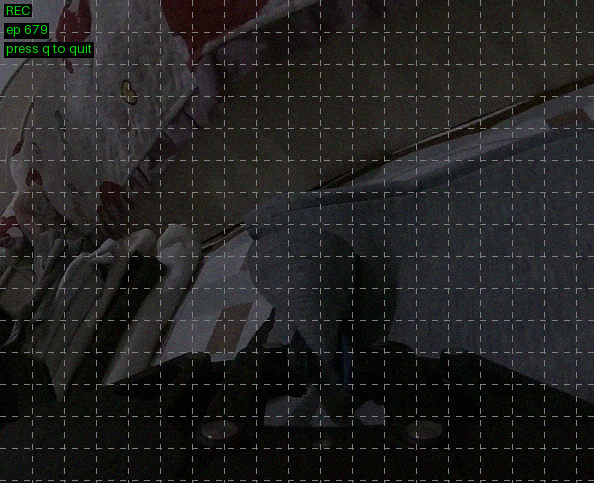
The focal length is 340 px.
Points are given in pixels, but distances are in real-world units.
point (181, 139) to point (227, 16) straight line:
23.2 centimeters
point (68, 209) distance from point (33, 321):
52.8 centimeters
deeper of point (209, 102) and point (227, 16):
point (209, 102)
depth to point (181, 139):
50.3 centimeters
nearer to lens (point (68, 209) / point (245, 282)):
point (245, 282)
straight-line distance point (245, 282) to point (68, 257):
30.4 centimeters
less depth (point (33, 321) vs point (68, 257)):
point (33, 321)
